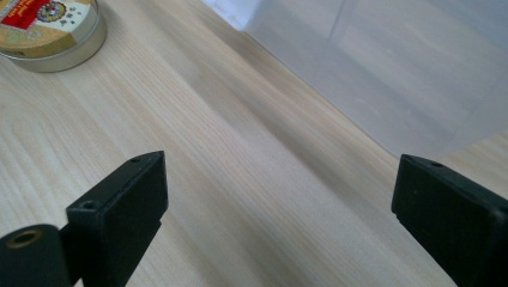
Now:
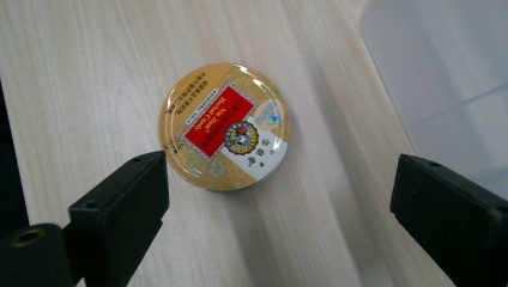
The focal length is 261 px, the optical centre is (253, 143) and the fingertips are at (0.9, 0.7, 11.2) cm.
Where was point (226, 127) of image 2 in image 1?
[36, 9]
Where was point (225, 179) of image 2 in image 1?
[43, 39]
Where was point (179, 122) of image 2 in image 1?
out of view
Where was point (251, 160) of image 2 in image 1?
[62, 22]
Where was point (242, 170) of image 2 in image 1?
[56, 29]
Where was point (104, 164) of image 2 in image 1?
out of view
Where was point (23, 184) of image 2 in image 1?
out of view
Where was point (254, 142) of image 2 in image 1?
[63, 11]
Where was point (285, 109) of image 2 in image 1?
out of view
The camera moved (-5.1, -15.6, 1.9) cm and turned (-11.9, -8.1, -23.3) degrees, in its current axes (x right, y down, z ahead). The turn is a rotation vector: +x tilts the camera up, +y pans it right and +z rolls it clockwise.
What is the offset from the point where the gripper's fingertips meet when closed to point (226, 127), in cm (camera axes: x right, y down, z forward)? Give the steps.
Match in image 1: (36, 9)
Lens distortion: small
Corrected for the turn = (36, 9) rotated by (11.9, 8.1, 23.3) degrees = (145, -129)
Disparity in y = -129 - 127 = -256 px
Pixels from centre = -129 - 143 = -272 px
Depth = (focal length × move down - pixels from centre × move ahead) / disparity = (261 × (-15.6) - (-272) × 1.9) / (-256) = (-4071.6 - (-516.8)) / (-256) = -3554.8 / (-256) = 13.9 cm
Right of the camera = (x - centre x) × depth / focal length = (226 - 253) × 13.9 / 261 = -1.4 cm
Down from the camera = (y - centre y) × depth / focal length = (127 - 143) × 13.9 / 261 = -0.9 cm
Offset = (right, down, depth) - fingertips = (-1.4, -0.9, 13.9) - (0.9, 0.7, 11.2) = (-2.3, -1.6, 2.7) cm
Is that point where the fingertips would close? no
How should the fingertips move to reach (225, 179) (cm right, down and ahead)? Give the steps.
Match in image 1: (43, 39)
Lens distortion: small
Corrected for the turn = (43, 39) rotated by (11.9, 8.1, 23.3) degrees = (143, -91)
Disparity in y = -91 - 179 = -270 px
Pixels from centre = -91 - 143 = -234 px
Depth = (focal length × move down - pixels from centre × move ahead) / disparity = (261 × (-15.6) - (-234) × 1.9) / (-270) = (-4071.6 - (-444.6)) / (-270) = -3627 / (-270) = 13.4 cm
Right of the camera = (x - centre x) × depth / focal length = (225 - 253) × 13.4 / 261 = -1.4 cm
Down from the camera = (y - centre y) × depth / focal length = (179 - 143) × 13.4 / 261 = 1.8 cm
Offset = (right, down, depth) - fingertips = (-1.4, 1.8, 13.4) - (0.9, 0.7, 11.2) = (-2.3, 1.1, 2.2) cm
Is that point where the fingertips would close? no
